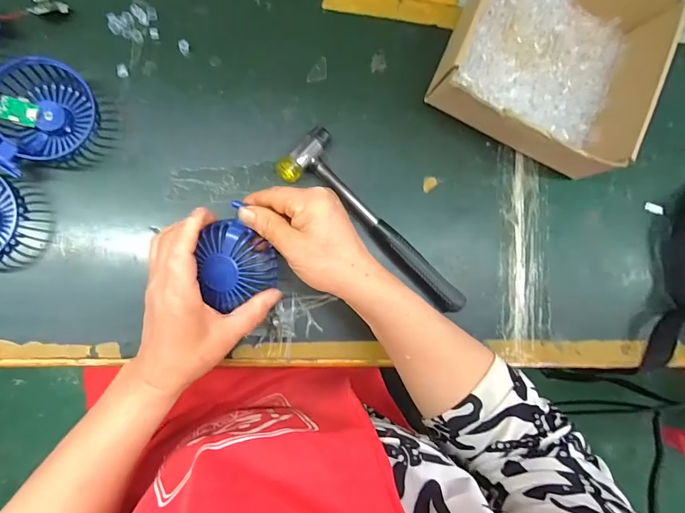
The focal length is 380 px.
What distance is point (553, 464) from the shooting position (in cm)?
30.4

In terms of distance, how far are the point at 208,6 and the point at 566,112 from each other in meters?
0.395

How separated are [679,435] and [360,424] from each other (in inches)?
57.85

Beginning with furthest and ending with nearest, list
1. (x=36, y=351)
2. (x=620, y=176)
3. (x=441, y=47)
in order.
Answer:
1. (x=620, y=176)
2. (x=441, y=47)
3. (x=36, y=351)

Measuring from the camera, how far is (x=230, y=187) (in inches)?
14.89

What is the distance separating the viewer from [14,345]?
1.057 ft

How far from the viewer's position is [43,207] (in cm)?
34.5

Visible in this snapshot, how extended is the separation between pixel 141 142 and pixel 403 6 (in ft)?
1.032

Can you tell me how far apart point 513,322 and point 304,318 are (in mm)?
231

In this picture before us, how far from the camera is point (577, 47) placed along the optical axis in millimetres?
457

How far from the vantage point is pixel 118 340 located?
0.348 metres

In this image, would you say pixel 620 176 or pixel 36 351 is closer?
pixel 36 351

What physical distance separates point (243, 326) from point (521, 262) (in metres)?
0.313

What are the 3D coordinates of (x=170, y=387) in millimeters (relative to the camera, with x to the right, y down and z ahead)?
(-143, 109, 304)

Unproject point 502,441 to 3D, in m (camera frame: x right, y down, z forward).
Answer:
(0.125, 0.148, 0.320)

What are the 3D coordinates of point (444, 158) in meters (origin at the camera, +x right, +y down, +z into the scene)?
(0.108, -0.107, 0.431)

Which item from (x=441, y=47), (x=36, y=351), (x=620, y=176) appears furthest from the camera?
(x=620, y=176)

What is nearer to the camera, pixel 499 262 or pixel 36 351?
pixel 36 351

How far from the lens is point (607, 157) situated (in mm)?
419

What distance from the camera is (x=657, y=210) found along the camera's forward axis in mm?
489

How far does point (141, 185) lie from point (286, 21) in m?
0.225

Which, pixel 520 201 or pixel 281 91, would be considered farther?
pixel 520 201

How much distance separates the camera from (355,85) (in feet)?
1.362
